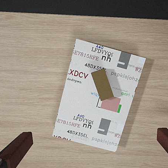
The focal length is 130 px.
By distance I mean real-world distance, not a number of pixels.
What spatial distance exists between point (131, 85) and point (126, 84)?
0.49 inches

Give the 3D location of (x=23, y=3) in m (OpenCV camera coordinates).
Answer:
(-0.464, -0.624, 1.049)

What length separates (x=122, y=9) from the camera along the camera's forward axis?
1.01m

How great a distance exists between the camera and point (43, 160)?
34.6 centimetres

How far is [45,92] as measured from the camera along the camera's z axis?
1.060 ft

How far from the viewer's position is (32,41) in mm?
310

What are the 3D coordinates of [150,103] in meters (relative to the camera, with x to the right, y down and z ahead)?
(0.164, 0.048, 0.311)

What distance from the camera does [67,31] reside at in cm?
30.2

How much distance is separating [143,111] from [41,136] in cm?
26.4

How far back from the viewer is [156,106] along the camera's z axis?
1.020 ft

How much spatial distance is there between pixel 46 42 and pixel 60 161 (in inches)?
11.87

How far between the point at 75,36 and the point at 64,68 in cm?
7.8

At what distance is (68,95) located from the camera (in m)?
0.29

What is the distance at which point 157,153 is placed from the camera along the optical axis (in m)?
0.33

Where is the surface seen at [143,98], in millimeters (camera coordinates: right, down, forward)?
(144, 36, 311)

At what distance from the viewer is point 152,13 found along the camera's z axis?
1.00 metres
